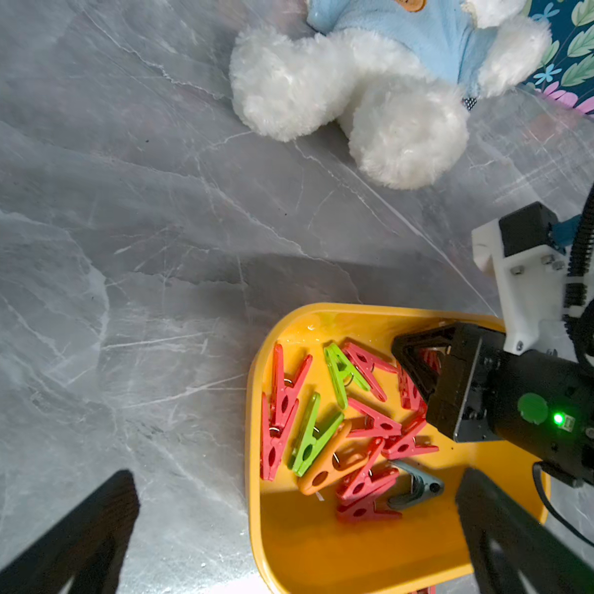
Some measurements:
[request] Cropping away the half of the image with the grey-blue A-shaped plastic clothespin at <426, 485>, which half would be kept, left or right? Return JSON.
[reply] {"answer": "left"}
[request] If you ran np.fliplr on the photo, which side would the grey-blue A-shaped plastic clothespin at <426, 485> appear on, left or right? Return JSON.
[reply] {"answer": "left"}
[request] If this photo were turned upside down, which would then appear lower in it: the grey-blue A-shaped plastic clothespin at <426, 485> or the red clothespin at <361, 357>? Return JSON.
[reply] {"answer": "the red clothespin"}
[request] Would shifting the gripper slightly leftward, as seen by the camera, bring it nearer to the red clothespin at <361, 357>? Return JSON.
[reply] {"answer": "no"}
